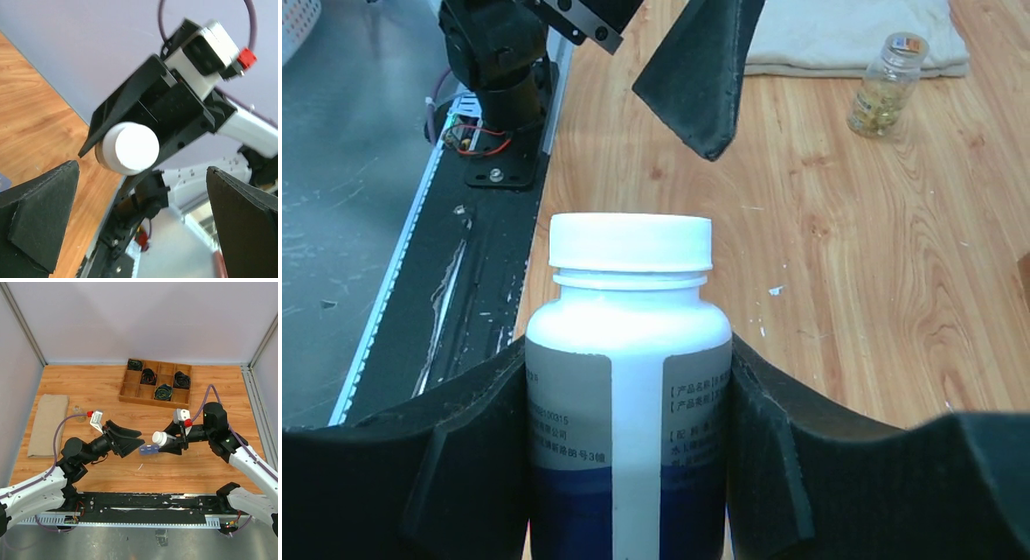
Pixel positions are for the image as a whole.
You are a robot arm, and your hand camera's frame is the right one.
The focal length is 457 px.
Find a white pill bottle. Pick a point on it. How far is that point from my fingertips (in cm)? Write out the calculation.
Where the fingertips would meet: pixel (632, 337), depth ≈ 14.9 cm
White pill bottle: pixel (626, 385), depth ≈ 8.8 cm
Forward = object depth - fingertip depth = 8.8 - 14.9 = -6.1 cm
Right of the fingertips ≈ 0.2 cm
Down from the fingertips ≈ 0.2 cm
Distance = √(forward² + right² + down²) = √((-6.1)² + 0.2² + 0.2²) = 6.1 cm
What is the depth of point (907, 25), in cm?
55.2
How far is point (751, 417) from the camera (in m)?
0.09
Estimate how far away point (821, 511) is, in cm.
5.8
